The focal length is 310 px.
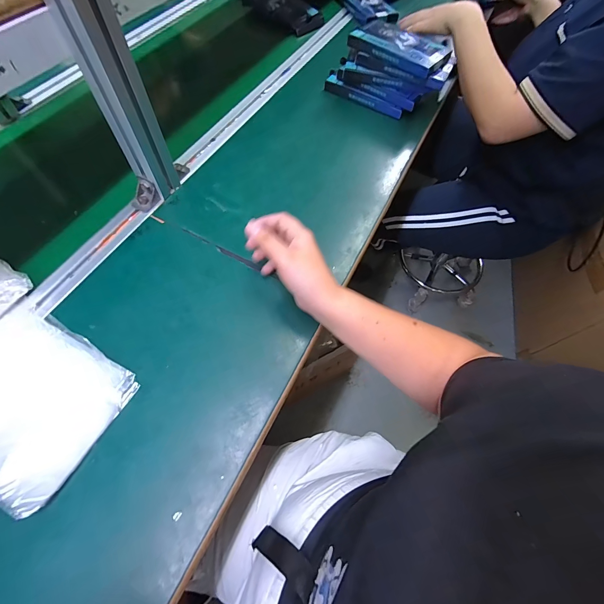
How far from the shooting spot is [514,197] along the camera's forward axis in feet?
2.422

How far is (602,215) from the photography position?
0.812 meters

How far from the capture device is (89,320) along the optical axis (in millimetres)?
372

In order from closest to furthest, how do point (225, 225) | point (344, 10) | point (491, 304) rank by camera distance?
point (225, 225) → point (344, 10) → point (491, 304)

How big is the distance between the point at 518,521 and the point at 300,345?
0.257 meters

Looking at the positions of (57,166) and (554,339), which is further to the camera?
(554,339)

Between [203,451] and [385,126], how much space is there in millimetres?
613

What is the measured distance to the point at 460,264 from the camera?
52.81 inches

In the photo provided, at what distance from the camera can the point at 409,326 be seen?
1.107ft

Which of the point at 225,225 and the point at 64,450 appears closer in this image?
the point at 64,450

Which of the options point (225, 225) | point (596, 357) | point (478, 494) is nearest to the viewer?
point (478, 494)

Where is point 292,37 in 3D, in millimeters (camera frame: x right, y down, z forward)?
(-22, -615, 720)

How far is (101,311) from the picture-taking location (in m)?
0.379

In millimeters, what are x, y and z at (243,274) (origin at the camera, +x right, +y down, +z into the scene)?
(-78, -37, 415)

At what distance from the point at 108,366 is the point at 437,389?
35.5cm

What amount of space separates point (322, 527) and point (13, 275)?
44.4cm

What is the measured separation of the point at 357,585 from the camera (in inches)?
6.97

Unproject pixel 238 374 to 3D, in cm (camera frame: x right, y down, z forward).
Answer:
(-7.3, 8.5, 35.9)

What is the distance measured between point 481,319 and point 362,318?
1065mm

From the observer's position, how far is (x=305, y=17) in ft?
2.366

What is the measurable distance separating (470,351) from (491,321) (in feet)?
3.341

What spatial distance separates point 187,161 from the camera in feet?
1.679

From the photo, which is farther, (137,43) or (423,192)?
(423,192)
